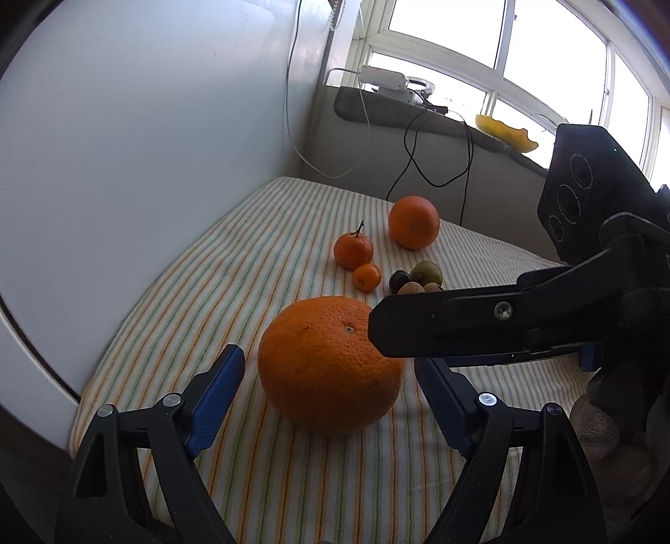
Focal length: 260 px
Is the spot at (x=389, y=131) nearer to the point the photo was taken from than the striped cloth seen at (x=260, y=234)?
No.
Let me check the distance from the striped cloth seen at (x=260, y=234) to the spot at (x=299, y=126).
Approx. 320 millimeters.
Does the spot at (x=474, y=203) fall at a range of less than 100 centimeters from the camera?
Yes.
